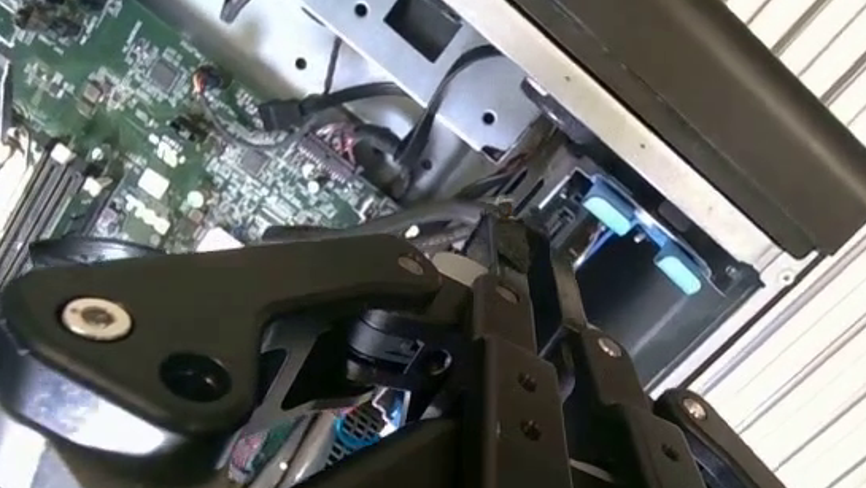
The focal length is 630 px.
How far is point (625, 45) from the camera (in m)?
0.167
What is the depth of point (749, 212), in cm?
18.4
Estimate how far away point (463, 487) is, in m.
0.075
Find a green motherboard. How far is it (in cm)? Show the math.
Location: (102, 70)
Edges: (78, 224), (207, 59)
Span in pixels = √((207 - 78)² + (224 - 59)²) = 209 px
Physical span ≈ 11.2 cm
Distance = focal length · physical span / span in pixels = 630 · 11.2 / 209 = 33.8 cm
